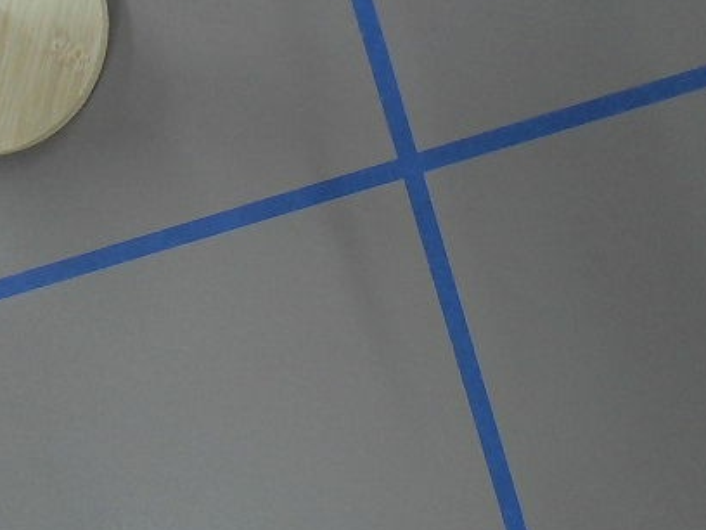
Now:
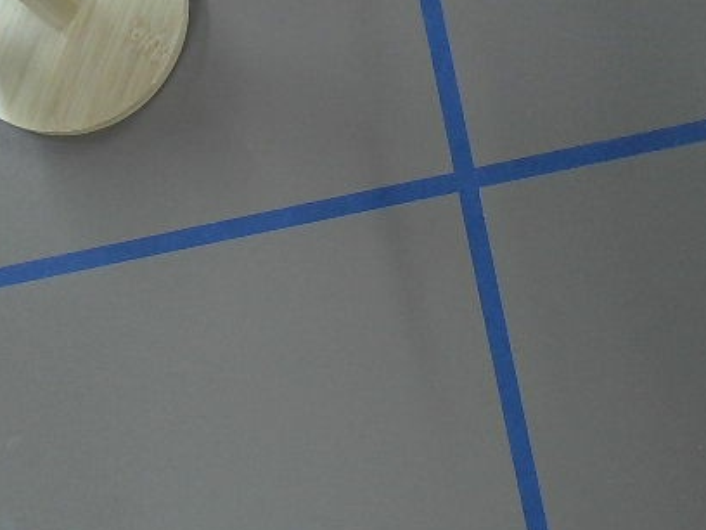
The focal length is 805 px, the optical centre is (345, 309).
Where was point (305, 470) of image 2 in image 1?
[277, 467]
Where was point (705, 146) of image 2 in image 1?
[647, 111]
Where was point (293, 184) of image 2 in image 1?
[235, 185]
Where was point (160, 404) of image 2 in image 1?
[126, 416]
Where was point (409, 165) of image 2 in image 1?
[351, 156]
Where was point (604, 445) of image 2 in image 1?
[566, 417]
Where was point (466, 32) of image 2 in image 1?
[397, 11]
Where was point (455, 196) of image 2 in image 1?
[401, 183]
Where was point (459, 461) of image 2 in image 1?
[426, 445]
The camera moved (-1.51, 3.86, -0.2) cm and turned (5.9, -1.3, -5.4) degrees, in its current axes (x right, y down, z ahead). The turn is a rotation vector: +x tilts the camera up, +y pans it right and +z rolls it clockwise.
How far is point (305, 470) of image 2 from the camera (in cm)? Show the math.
Match in image 1: (277, 467)
Lens distortion: small
Without the rotation = (277, 467) rotated by (-5.9, 1.3, 5.4) degrees = (275, 548)
Disparity in y = 548 - 470 = 78 px
Pixels from centre = 548 - 309 = 239 px
Depth = (focal length · move down - pixels from centre · move ahead) / disparity = (805 · 3.86 - 239 · (-0.2)) / 78 = (3107.3 - (-47.8)) / 78 = 3155.1 / 78 = 40.4 cm
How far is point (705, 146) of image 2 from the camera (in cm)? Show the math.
Match in image 1: (647, 111)
Lens distortion: small
Without the rotation = (647, 111) rotated by (-5.9, 1.3, 5.4) degrees = (676, 225)
Disparity in y = 225 - 146 = 79 px
Pixels from centre = 225 - 309 = -84 px
Depth = (focal length · move down - pixels from centre · move ahead) / disparity = (805 · 3.86 - (-84) · (-0.2)) / 79 = (3107.3 - 16.8) / 79 = 3090.5 / 79 = 39.1 cm
